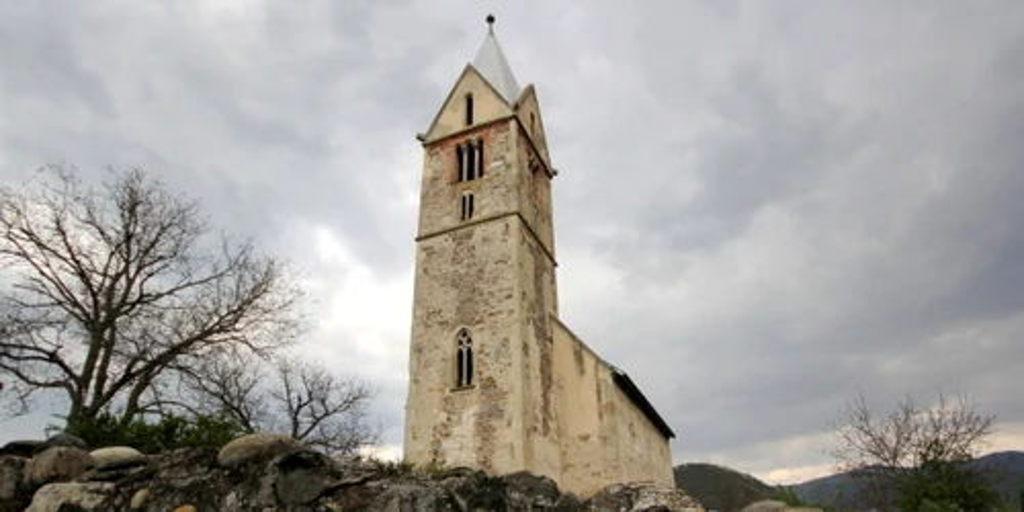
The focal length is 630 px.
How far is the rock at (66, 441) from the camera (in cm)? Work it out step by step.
Edge pixels: (46, 441), (86, 443)
Real size: about 33.3 cm
Apparent size = sqrt((86 - 46)^2 + (443 - 441)^2) = 40 px
Depth = focal length * real size / apparent size = 630 * 33.3 / 40 = 524.5 cm
